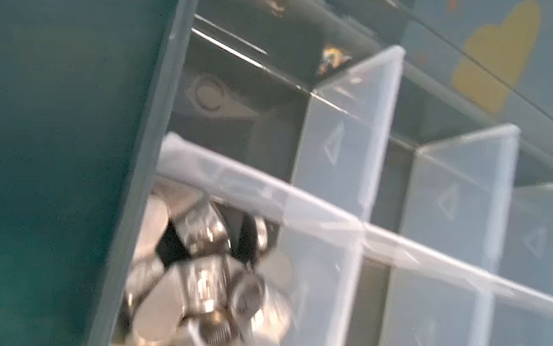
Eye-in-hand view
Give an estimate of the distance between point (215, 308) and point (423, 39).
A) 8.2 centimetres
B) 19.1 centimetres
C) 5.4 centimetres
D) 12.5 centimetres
D) 12.5 centimetres
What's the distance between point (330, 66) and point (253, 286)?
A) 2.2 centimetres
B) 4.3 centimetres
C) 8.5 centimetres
C) 8.5 centimetres
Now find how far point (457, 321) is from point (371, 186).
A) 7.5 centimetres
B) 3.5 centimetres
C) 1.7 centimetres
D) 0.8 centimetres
A) 7.5 centimetres
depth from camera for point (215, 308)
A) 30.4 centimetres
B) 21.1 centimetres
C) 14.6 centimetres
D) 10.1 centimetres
C) 14.6 centimetres
